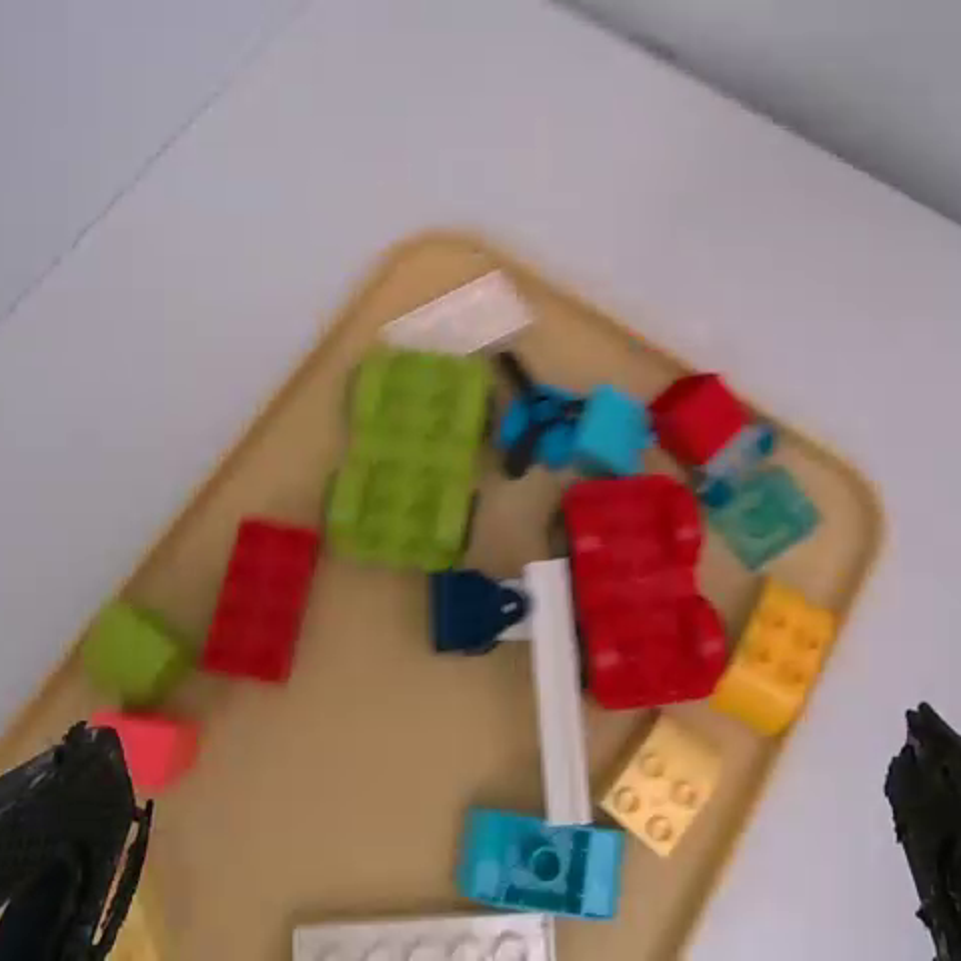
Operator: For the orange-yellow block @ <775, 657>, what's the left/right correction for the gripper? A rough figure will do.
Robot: For the orange-yellow block @ <775, 657>: 11 centimetres right.
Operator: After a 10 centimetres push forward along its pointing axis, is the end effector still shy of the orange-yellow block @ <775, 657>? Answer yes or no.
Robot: Yes
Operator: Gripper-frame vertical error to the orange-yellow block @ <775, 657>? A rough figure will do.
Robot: It's 13 centimetres down.
